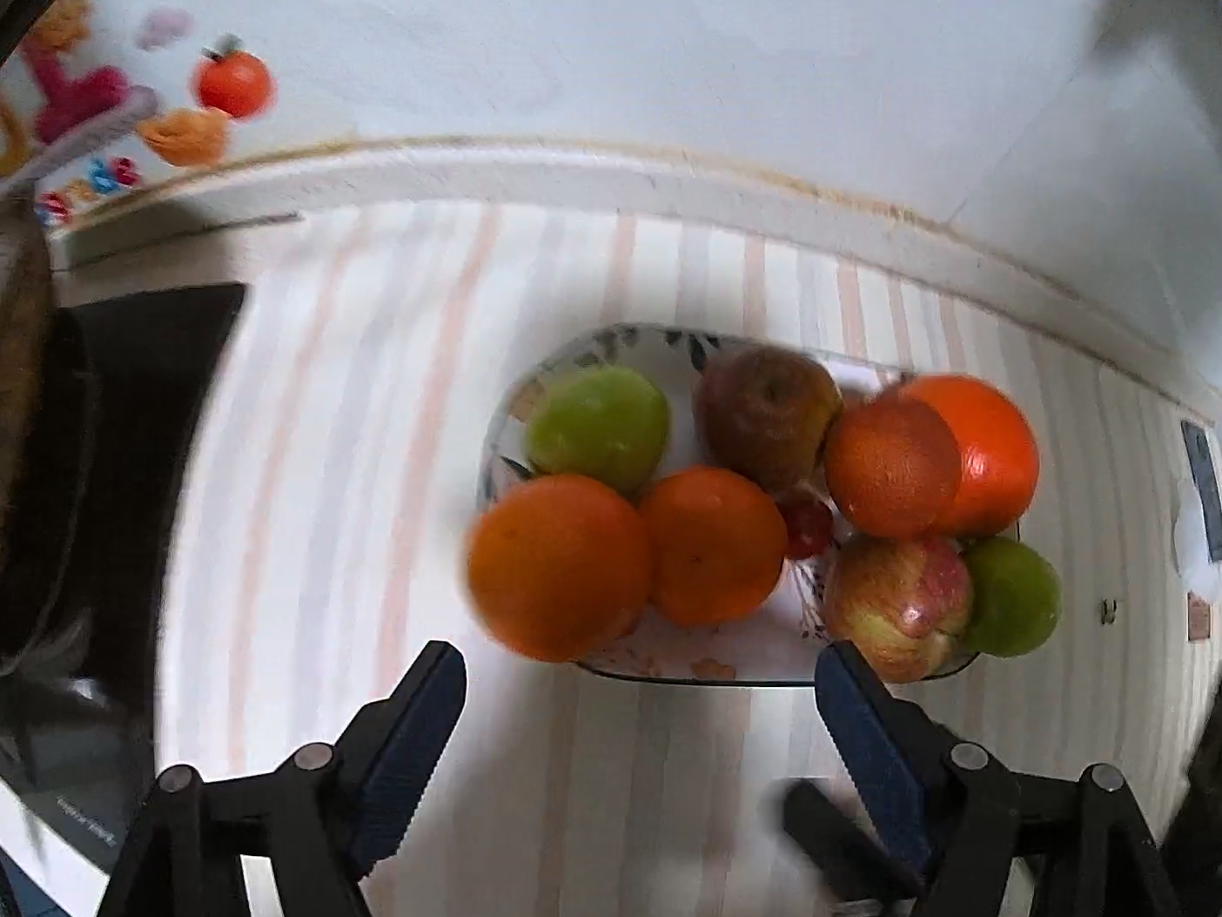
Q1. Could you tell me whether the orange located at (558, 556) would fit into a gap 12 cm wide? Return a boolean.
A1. true

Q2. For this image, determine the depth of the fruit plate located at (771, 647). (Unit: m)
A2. 0.226 m

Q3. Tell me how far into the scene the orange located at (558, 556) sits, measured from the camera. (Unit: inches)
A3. 6.3 in

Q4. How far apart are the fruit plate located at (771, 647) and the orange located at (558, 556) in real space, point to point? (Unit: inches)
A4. 4.6 in

